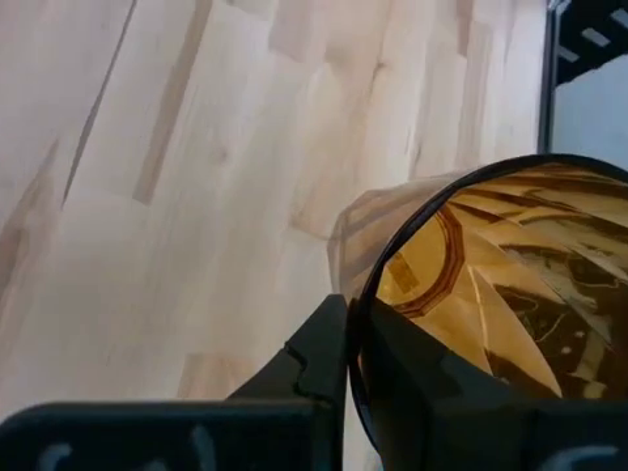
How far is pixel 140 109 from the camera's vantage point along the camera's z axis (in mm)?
261

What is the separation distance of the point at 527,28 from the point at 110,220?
0.44 meters

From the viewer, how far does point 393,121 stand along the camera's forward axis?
1.129 ft

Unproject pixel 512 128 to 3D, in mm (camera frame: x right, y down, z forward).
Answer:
(188, -101, 401)

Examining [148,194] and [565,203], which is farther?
[148,194]

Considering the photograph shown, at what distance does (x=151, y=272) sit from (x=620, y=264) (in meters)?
0.23

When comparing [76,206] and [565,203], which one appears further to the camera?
[76,206]

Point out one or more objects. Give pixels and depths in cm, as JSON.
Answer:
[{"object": "cup", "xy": [546, 288], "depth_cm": 13.3}]

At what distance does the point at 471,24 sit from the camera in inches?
15.76

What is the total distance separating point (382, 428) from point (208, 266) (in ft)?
0.67

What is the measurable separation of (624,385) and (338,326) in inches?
3.60

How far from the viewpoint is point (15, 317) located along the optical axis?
21.8 centimetres

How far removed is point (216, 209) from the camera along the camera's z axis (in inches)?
10.72

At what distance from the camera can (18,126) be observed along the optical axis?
23.2cm

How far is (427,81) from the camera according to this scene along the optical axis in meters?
0.37

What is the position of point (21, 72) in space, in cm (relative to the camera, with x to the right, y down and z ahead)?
(-16.4, -9.1, 23.6)

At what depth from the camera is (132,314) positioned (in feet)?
0.79

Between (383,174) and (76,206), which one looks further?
(383,174)
